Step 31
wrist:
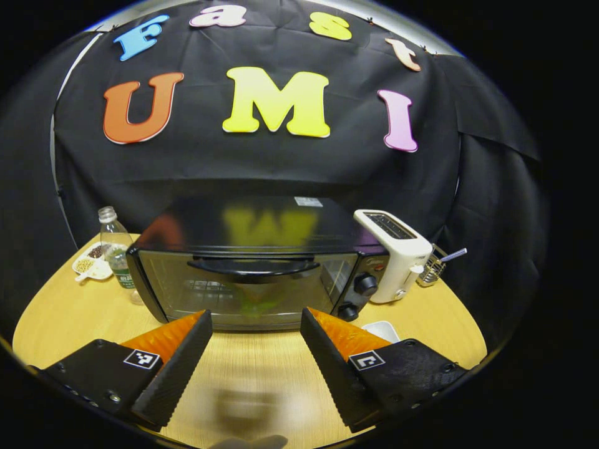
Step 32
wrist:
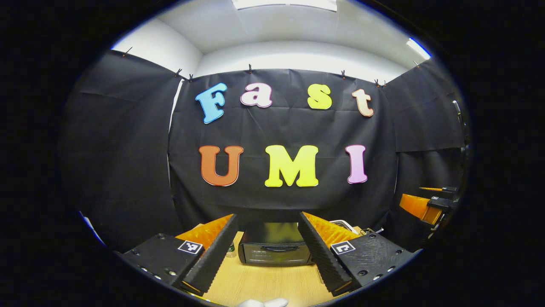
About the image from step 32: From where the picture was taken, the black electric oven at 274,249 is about 37 cm away.
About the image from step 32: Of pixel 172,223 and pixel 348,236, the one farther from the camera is pixel 172,223.
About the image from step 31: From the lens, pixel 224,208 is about 30 cm away.
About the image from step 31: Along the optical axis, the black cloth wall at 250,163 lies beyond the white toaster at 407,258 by 25 cm.
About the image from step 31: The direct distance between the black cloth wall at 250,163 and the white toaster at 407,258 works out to 51 cm.
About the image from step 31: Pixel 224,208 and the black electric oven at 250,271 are 16 cm apart.
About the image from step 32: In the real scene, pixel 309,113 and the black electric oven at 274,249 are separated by 90 cm, point to point.
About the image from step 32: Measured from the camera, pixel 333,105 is 88 cm away.
